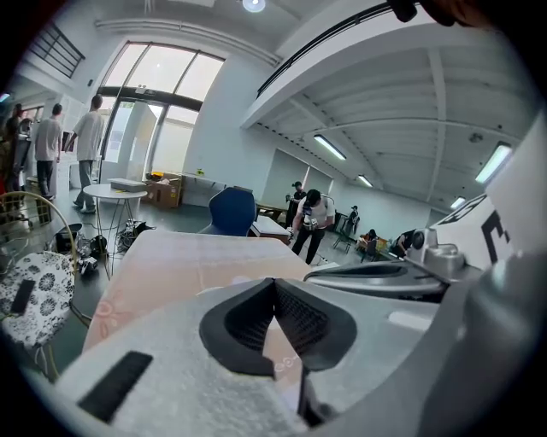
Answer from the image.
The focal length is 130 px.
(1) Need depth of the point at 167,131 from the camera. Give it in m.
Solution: 2.429 metres
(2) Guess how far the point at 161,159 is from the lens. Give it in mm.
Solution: 2596 millimetres
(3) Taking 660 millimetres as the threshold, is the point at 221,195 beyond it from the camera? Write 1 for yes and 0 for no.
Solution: 1
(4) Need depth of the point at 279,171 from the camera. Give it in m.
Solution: 4.273 metres
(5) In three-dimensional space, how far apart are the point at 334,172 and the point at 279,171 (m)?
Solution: 2.778 metres
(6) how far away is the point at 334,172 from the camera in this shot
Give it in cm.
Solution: 534.4 centimetres
